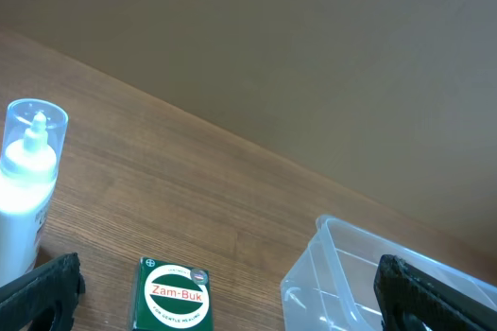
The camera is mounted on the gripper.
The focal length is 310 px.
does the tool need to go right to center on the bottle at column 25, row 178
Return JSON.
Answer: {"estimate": false}
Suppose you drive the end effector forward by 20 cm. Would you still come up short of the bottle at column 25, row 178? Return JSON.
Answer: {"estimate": false}
